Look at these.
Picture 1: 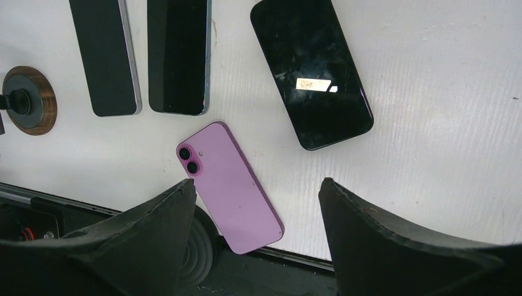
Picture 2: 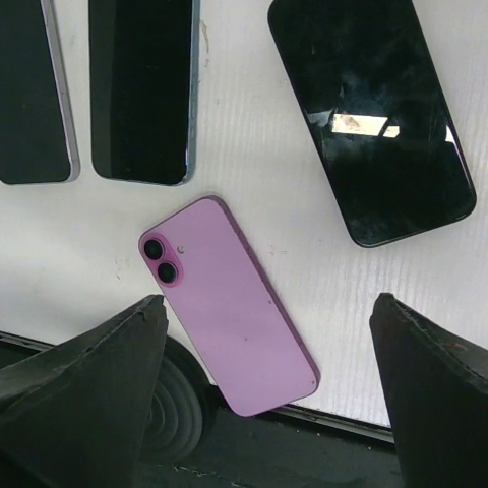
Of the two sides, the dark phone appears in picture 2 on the left.
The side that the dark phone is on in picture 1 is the left.
